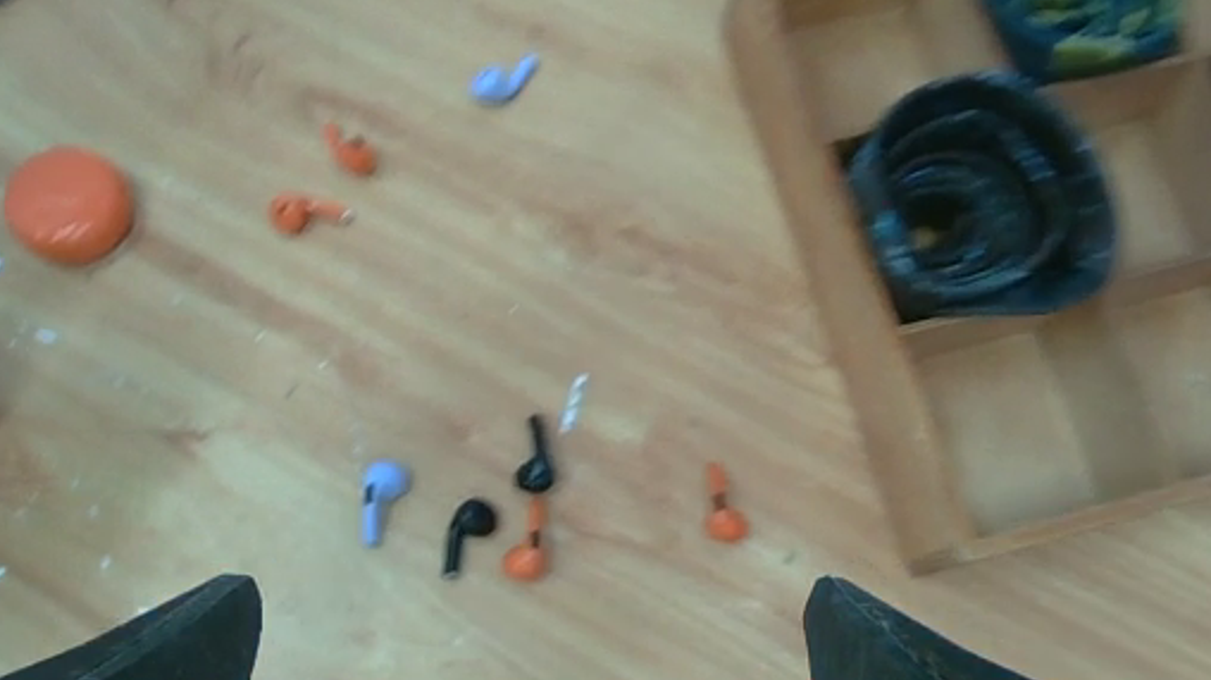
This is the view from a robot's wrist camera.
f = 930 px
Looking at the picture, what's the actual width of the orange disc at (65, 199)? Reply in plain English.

Somewhere near 5.1 cm.

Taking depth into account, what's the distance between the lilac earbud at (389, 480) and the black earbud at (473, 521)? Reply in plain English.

I get 3.6 cm.

